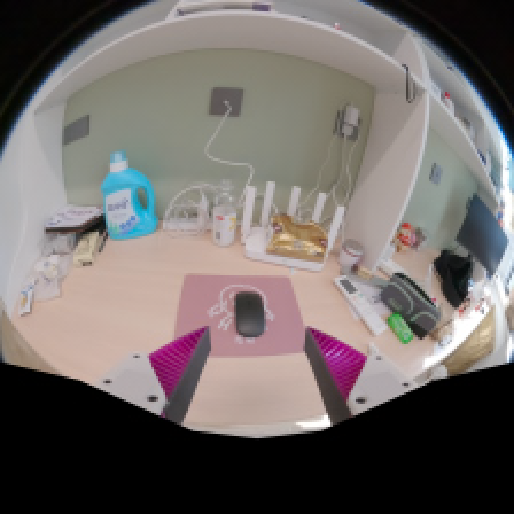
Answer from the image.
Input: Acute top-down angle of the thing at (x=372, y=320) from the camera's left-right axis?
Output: 63°
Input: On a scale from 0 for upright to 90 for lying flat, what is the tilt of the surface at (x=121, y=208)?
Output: 3°
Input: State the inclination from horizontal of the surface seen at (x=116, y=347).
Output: 0°
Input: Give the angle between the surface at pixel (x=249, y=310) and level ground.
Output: 4°
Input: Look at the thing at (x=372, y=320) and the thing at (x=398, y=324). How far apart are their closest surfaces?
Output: 2.1 centimetres
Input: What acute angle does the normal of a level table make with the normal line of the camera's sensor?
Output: 52°
